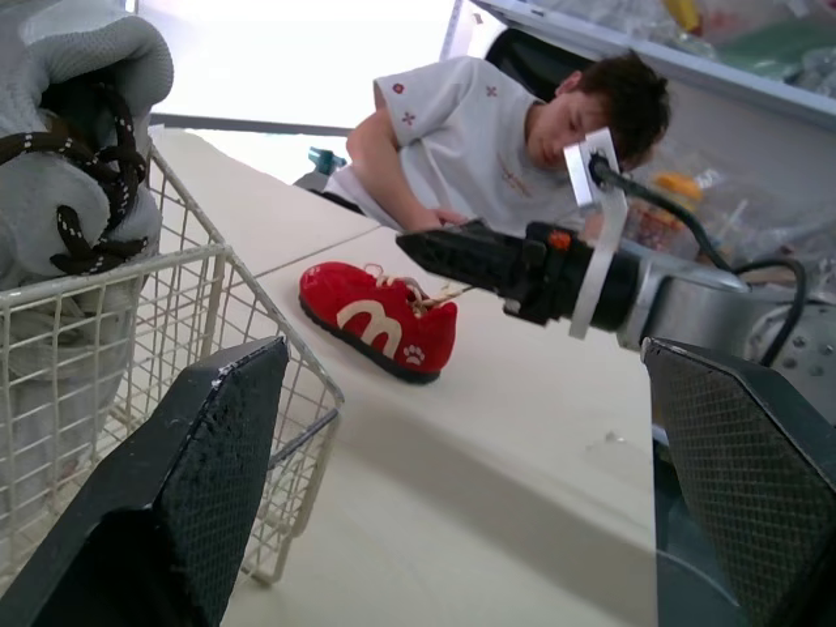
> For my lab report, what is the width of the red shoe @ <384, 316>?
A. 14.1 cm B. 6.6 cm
B
